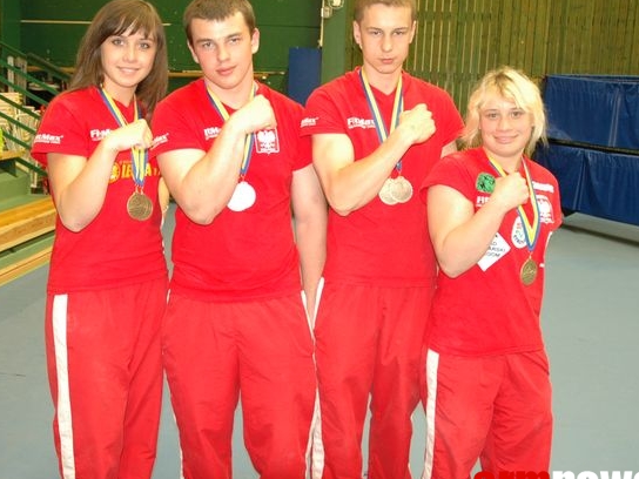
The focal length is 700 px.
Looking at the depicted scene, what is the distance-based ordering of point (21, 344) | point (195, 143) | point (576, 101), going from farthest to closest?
point (576, 101) → point (21, 344) → point (195, 143)

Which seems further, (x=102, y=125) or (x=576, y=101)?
(x=576, y=101)

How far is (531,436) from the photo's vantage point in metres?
2.19

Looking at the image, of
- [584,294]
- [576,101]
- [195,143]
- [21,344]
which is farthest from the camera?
[576,101]

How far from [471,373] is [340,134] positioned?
0.86m

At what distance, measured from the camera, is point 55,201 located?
6.90 ft

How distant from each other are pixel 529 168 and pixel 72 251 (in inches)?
59.2

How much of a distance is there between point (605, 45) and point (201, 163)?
10.5m

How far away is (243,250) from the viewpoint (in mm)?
2219

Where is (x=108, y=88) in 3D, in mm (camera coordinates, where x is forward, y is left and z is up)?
(2255, 689, 494)

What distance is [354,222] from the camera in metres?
2.39

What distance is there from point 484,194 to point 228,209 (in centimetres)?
80

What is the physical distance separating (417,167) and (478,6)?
9446 millimetres

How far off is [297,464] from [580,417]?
2042 mm

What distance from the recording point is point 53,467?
3081 millimetres

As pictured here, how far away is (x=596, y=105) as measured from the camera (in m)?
8.68

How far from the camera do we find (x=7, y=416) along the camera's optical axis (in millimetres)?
3495

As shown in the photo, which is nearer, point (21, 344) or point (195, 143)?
point (195, 143)

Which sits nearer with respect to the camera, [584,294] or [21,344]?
[21,344]

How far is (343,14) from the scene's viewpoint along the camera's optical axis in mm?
10768

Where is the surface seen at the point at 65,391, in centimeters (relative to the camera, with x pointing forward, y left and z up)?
(218, 80, -48)

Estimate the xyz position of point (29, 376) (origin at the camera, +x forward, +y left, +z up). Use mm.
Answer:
(3983, 1666, -787)

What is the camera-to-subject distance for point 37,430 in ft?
11.1
